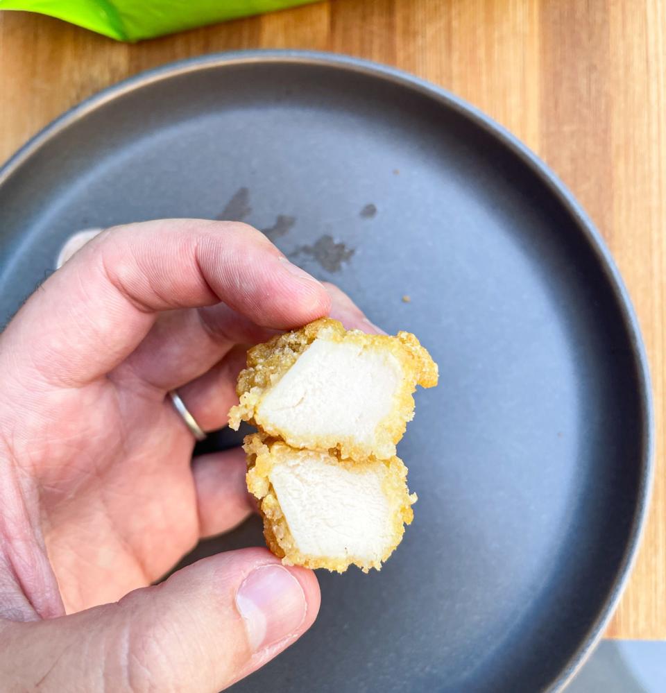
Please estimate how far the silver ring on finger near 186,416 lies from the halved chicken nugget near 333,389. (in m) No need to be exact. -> 0.06 meters
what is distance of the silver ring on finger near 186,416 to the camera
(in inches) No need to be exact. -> 10 inches
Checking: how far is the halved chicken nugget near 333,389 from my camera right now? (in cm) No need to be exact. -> 19 centimeters
